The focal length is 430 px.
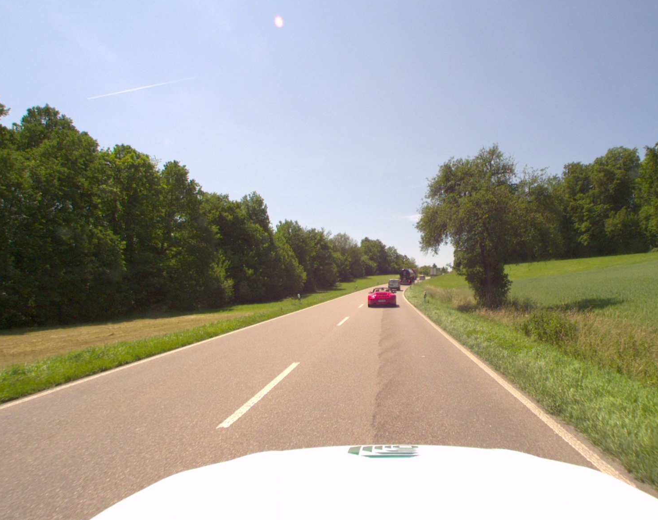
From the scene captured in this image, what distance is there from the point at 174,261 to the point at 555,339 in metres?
48.6

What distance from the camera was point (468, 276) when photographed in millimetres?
28068

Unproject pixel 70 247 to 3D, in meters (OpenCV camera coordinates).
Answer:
(-21.71, -0.99, 39.92)

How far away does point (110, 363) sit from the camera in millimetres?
9356

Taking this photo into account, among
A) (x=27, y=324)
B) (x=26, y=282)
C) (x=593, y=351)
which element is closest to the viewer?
(x=593, y=351)

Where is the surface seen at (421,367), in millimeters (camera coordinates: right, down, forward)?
(1690, 1913, 7575)

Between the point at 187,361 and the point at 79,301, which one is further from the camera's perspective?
the point at 79,301

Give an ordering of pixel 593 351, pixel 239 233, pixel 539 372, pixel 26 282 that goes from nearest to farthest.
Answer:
pixel 539 372, pixel 593 351, pixel 26 282, pixel 239 233

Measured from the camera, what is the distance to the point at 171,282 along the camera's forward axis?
54.1 m

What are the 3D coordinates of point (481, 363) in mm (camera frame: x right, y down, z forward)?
(2879, 1906, 7773)

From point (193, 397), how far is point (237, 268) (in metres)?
74.5

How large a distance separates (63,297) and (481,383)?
140 ft

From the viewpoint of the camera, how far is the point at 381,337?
1217 centimetres

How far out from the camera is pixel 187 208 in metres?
56.8

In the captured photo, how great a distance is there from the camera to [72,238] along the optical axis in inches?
1619

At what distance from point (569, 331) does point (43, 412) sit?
12.6 m

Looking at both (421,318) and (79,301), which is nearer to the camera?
(421,318)

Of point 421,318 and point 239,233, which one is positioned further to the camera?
point 239,233

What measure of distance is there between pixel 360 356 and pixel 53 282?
3726cm

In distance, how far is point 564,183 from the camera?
26.7 meters

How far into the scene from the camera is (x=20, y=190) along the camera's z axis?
40029 mm

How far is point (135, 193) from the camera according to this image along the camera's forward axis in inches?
2090

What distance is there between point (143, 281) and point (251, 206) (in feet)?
106
